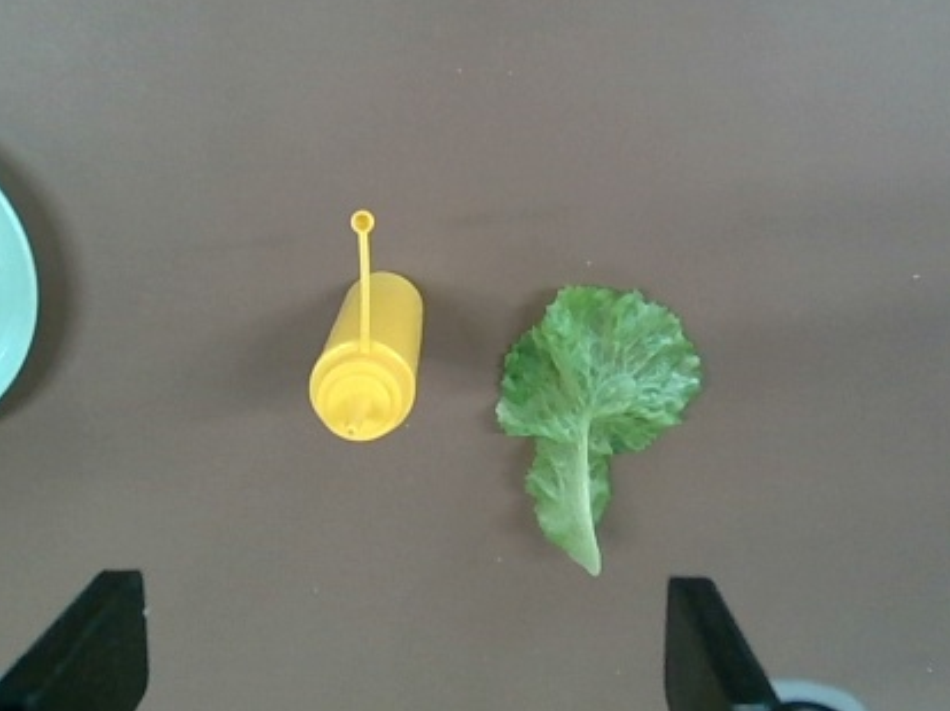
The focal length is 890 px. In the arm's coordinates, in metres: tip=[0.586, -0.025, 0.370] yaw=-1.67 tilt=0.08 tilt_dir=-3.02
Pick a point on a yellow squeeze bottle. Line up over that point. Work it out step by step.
Yellow squeeze bottle: pixel (363, 379)
Going straight down, the gripper lands at: (437, 254)
Offset right in the picture ~ -0.031 m
Offset up in the picture ~ -0.029 m
Picture right, in the arm's axes = (cos(yaw), sin(yaw)) = (cos(-1.67), sin(-1.67)) = (-0.099, -0.995)
Picture up, in the arm's axes = (-sin(yaw), cos(yaw)) = (0.995, -0.099)
Move = offset right * picture right + offset up * picture up = -0.031 * (-0.099, -0.995) + (-0.029) * (0.995, -0.099) = (-0.026, 0.034) m
Target = tip + move = (0.586, -0.025) + (-0.026, 0.034) = (0.560, 0.009) m
Length of the move = sqrt((-0.026)**2 + 0.034**2) = 0.043 m
Lined up to begin with (within 0.02 m)? 0.043 >= 0.02, so no
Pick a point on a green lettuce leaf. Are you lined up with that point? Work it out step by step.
Green lettuce leaf: pixel (602, 374)
Going straight down, the gripper lands at: (437, 254)
Offset right in the picture ~ 0.097 m
Offset up in the picture ~ -0.073 m
Picture right, in the arm's axes = (cos(yaw), sin(yaw)) = (cos(-1.67), sin(-1.67)) = (-0.099, -0.995)
Picture up, in the arm's axes = (-sin(yaw), cos(yaw)) = (0.995, -0.099)
Move = offset right * picture right + offset up * picture up = 0.097 * (-0.099, -0.995) + (-0.073) * (0.995, -0.099) = (-0.082, -0.089) m
Target = tip + move = (0.586, -0.025) + (-0.082, -0.089) = (0.504, -0.114) m
Length of the move = sqrt((-0.082)**2 + (-0.089)**2) = 0.121 m
Lined up (within 0.02 m)? 0.121 >= 0.02, so no
